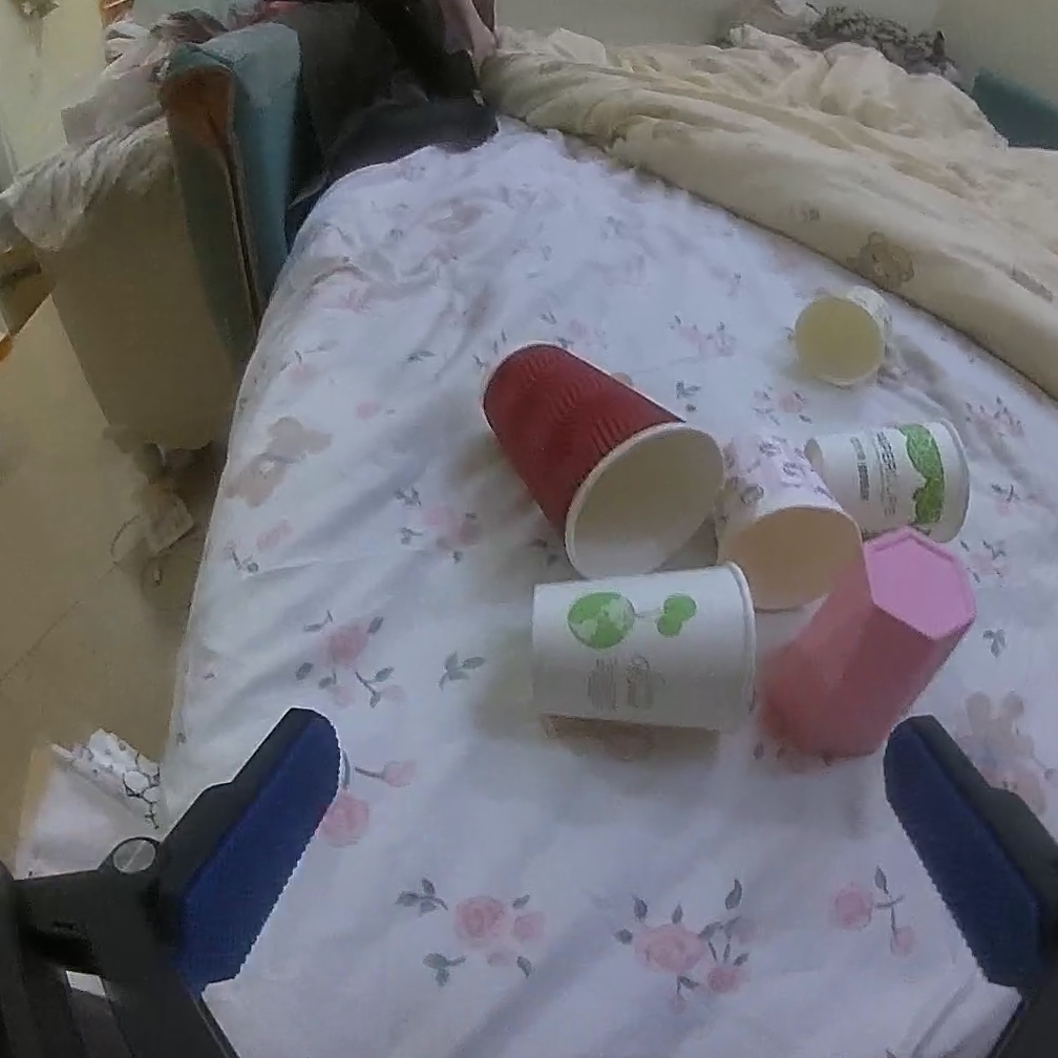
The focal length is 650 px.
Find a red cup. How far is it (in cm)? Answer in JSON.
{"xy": [626, 478], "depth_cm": 27.7}
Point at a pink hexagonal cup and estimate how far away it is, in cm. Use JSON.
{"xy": [836, 691], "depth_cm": 24.3}
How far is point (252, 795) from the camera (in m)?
0.078
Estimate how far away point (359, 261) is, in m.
0.464
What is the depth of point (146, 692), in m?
0.719
